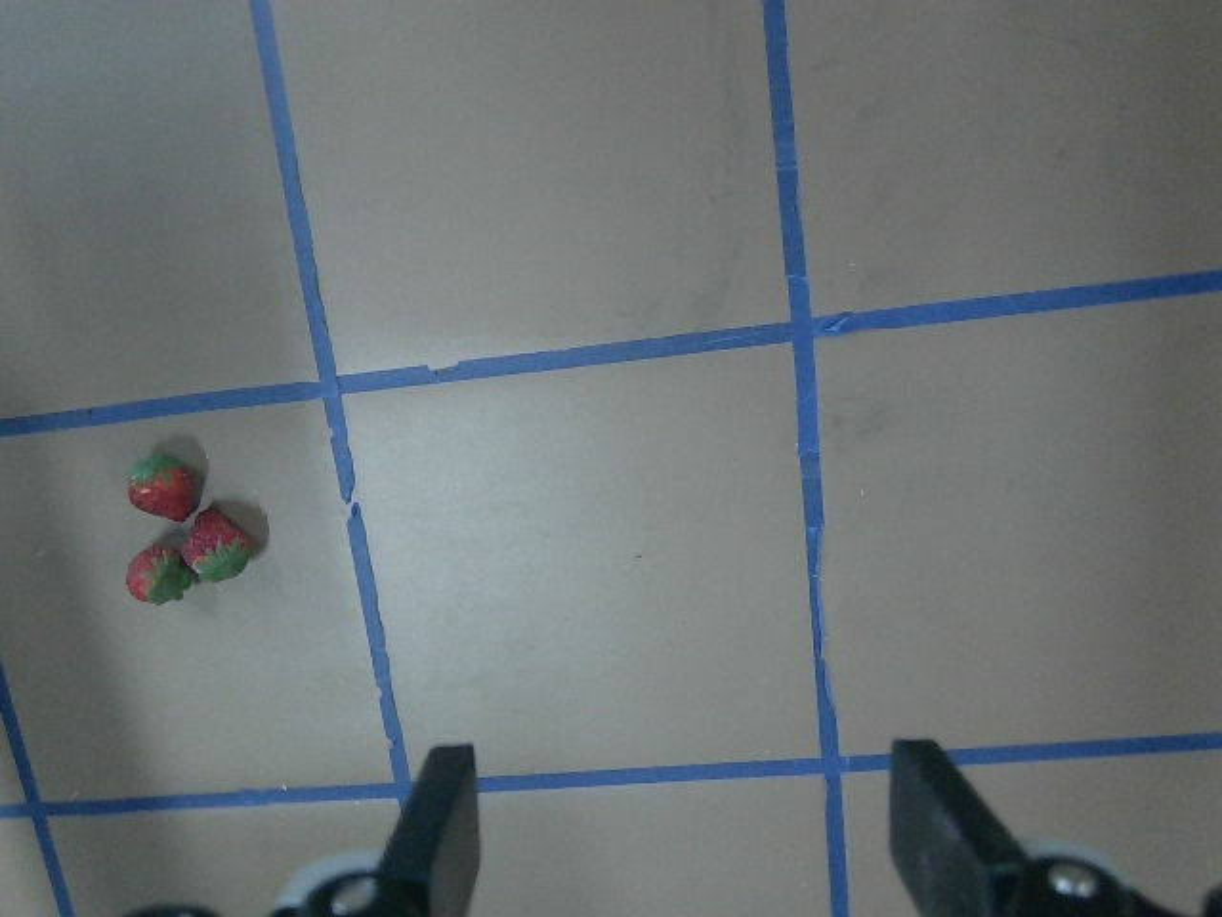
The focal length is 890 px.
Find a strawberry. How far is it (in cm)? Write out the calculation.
Position in the image: (163, 488)
Edges: (154, 514), (173, 458)
Apparent size = √((173 - 154)² + (514 - 458)²) = 59 px
True size ≈ 3.1 cm
Distance from the camera = focal length · true size / apparent size = 890 · 3.1 / 59 = 46.8 cm
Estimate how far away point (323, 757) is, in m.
0.513
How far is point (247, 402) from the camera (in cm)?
46.9
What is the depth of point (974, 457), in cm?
44.2
